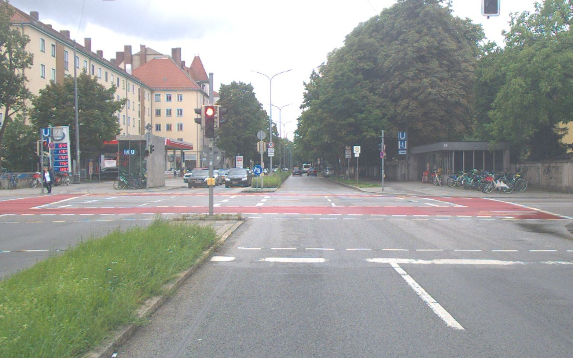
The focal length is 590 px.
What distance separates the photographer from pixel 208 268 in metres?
8.93

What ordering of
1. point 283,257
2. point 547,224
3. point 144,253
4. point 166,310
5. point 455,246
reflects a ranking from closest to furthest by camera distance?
1. point 166,310
2. point 144,253
3. point 283,257
4. point 455,246
5. point 547,224

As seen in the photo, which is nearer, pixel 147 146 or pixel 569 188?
pixel 569 188

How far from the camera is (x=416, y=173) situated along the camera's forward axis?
54.4 metres

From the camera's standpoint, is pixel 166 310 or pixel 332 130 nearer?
pixel 166 310

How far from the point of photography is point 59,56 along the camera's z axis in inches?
2863

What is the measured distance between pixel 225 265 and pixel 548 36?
3029 centimetres

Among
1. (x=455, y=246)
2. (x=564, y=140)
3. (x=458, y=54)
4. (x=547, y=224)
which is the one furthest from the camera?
(x=458, y=54)

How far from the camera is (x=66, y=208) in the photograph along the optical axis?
77.6 feet

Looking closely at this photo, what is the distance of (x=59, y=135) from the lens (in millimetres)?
48519

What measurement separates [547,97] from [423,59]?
78.8 feet

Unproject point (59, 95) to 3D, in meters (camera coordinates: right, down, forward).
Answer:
(-22.50, -7.89, 59.28)

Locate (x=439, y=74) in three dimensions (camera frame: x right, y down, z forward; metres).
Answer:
(13.78, -8.98, 52.93)

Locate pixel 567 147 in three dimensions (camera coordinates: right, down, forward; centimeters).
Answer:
(1816, -191, 3768)

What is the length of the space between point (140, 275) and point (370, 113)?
4955 cm

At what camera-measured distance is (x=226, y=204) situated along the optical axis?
970 inches

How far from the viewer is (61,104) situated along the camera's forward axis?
201ft

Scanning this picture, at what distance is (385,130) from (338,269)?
45.7 metres

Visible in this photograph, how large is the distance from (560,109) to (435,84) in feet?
61.1

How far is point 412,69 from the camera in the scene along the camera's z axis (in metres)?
52.6

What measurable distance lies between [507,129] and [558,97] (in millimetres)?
4933

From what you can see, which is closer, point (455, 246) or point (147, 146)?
point (455, 246)

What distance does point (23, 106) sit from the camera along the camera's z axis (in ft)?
175
